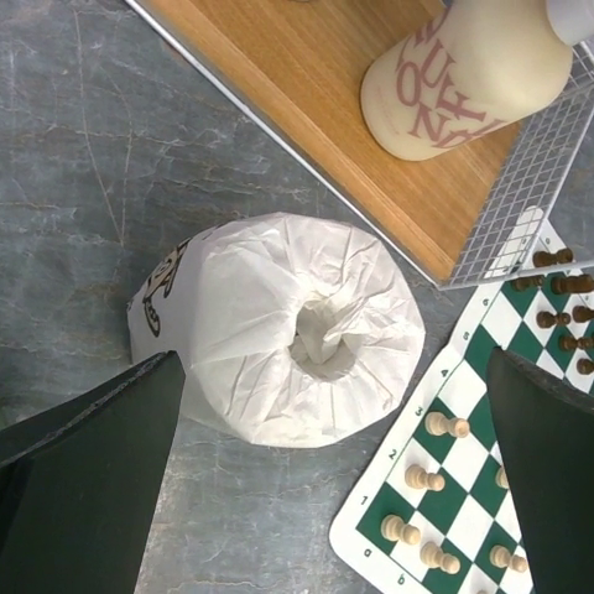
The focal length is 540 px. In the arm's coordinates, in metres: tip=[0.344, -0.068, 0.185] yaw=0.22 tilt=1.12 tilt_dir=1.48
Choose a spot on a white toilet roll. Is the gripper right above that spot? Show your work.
White toilet roll: at (279, 303)
Going straight down, the gripper lands at: (243, 368)
Offset right in the image ≈ 0.014 m
Offset up in the image ≈ 0.025 m
Image right, in the arm's axes = (cos(yaw), sin(yaw)) = (cos(0.22), sin(0.22)) = (0.976, 0.218)
Image up, in the arm's axes = (-sin(yaw), cos(yaw)) = (-0.218, 0.976)
Move = offset right × image right + offset up × image up = 0.014 × (0.976, 0.218) + 0.025 × (-0.218, 0.976) = (0.008, 0.027) m
New position = tip + move = (0.344, -0.068) + (0.008, 0.027) = (0.352, -0.041) m
Length of the move = √(0.008² + 0.027²) = 0.028 m
Lined up (within 0.02 m)? 0.028 ≥ 0.02, so no
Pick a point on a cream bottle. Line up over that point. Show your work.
Cream bottle: at (475, 71)
Going straight down, the gripper lands at: (243, 368)
Offset right in the image ≈ 0.122 m
Offset up in the image ≈ 0.158 m
Image right, in the arm's axes = (cos(yaw), sin(yaw)) = (cos(0.22), sin(0.22)) = (0.976, 0.218)
Image up, in the arm's axes = (-sin(yaw), cos(yaw)) = (-0.218, 0.976)
Move = offset right × image right + offset up × image up = 0.122 × (0.976, 0.218) + 0.158 × (-0.218, 0.976) = (0.085, 0.181) m
New position = tip + move = (0.344, -0.068) + (0.085, 0.181) = (0.429, 0.113) m
Length of the move = √(0.085² + 0.181²) = 0.200 m
Lined up already (within 0.02 m)? 0.200 ≥ 0.02, so no
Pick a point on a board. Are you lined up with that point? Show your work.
Board: at (464, 519)
Going straight down, the gripper lands at: (243, 368)
Offset right in the image ≈ 0.230 m
Offset up in the image ≈ -0.110 m
Image right, in the arm's axes = (cos(yaw), sin(yaw)) = (cos(0.22), sin(0.22)) = (0.976, 0.218)
Image up, in the arm's axes = (-sin(yaw), cos(yaw)) = (-0.218, 0.976)
Move = offset right × image right + offset up × image up = 0.230 × (0.976, 0.218) + (-0.110) × (-0.218, 0.976) = (0.248, -0.057) m
New position = tip + move = (0.344, -0.068) + (0.248, -0.057) = (0.592, -0.125) m
Length of the move = √(0.248² + (-0.057)²) = 0.254 m
Lined up (within 0.02 m)? 0.254 ≥ 0.02, so no
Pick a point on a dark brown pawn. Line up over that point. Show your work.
Dark brown pawn: at (581, 284)
Going straight down, the gripper lands at: (243, 368)
Offset right in the image ≈ 0.341 m
Offset up in the image ≈ 0.076 m
Image right, in the arm's axes = (cos(yaw), sin(yaw)) = (cos(0.22), sin(0.22)) = (0.976, 0.218)
Image up, in the arm's axes = (-sin(yaw), cos(yaw)) = (-0.218, 0.976)
Move = offset right × image right + offset up × image up = 0.341 × (0.976, 0.218) + 0.076 × (-0.218, 0.976) = (0.316, 0.149) m
New position = tip + move = (0.344, -0.068) + (0.316, 0.149) = (0.660, 0.081) m
Length of the move = √(0.316² + 0.149²) = 0.349 m
Lined up already (within 0.02 m)? 0.349 ≥ 0.02, so no
